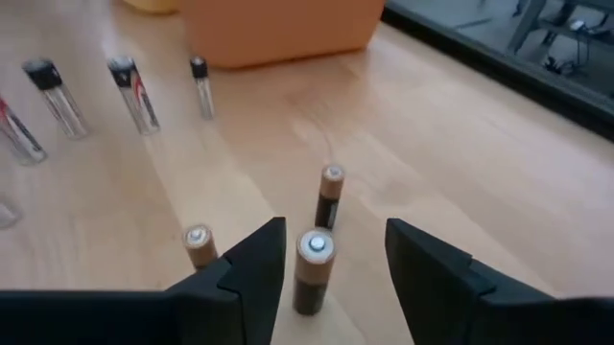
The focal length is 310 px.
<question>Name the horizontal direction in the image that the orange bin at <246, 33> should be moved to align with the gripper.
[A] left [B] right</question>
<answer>[B]</answer>
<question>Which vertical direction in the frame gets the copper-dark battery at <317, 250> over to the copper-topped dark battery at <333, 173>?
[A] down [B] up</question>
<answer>[B]</answer>
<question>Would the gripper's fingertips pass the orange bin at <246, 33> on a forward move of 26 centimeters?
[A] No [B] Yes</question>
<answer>[B]</answer>
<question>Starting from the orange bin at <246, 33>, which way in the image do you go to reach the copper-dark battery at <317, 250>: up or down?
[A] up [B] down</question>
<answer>[B]</answer>
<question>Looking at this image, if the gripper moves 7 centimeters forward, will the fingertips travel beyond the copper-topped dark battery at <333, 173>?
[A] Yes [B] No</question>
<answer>[A]</answer>
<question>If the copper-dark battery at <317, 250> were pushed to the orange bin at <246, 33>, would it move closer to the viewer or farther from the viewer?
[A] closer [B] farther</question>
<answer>[B]</answer>
